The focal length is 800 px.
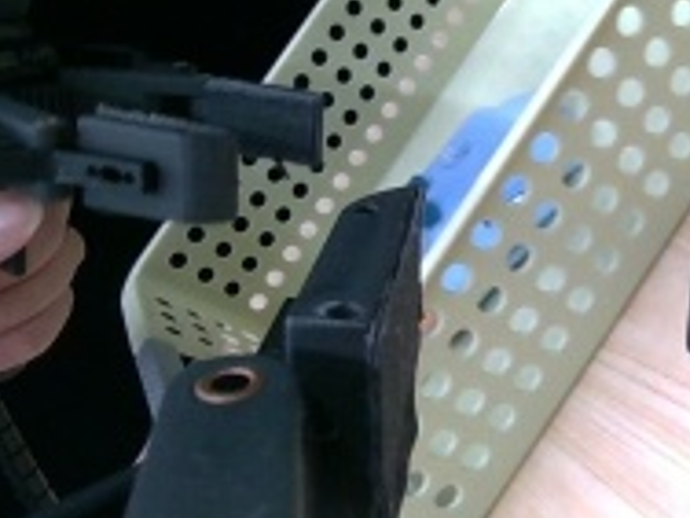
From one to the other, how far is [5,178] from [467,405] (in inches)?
5.65

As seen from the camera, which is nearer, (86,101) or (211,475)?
(211,475)

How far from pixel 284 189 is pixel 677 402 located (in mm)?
233

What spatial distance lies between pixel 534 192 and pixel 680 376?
0.073 metres

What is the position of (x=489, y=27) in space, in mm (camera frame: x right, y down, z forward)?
(78, -124, 413)

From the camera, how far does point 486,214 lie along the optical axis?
22.0 cm

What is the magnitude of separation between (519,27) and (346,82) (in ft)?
0.303

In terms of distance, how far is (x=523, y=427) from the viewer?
0.258 m

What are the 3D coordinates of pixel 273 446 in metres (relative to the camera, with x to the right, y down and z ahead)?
(-0.005, 0.014, 0.064)

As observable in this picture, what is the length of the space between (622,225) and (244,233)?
21.4cm

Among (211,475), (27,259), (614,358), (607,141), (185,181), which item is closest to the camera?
(211,475)

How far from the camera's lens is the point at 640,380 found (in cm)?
24.5

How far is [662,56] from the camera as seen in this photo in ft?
0.748

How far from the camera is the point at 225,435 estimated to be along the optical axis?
65mm

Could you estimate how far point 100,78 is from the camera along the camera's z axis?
0.271 metres

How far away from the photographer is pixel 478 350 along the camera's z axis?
0.238 meters

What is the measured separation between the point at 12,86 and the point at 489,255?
0.154m

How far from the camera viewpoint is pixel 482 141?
1.107ft

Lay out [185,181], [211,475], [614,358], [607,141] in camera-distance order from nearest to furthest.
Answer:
1. [211,475]
2. [185,181]
3. [607,141]
4. [614,358]

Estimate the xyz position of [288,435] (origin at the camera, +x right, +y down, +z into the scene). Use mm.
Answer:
(-4, 13, 65)

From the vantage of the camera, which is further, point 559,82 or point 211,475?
point 559,82

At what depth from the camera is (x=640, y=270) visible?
256mm

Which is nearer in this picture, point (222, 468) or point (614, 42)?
point (222, 468)
